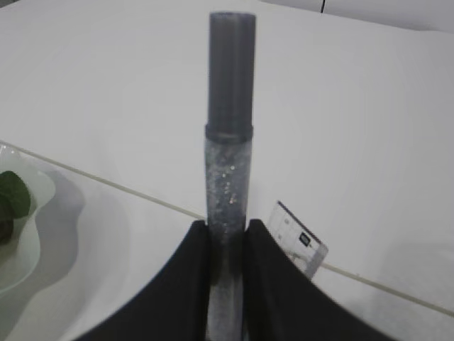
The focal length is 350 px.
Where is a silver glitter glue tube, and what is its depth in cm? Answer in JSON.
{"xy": [232, 30], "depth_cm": 8.4}
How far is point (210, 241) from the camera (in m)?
0.11
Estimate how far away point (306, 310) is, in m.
0.07
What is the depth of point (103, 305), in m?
0.27
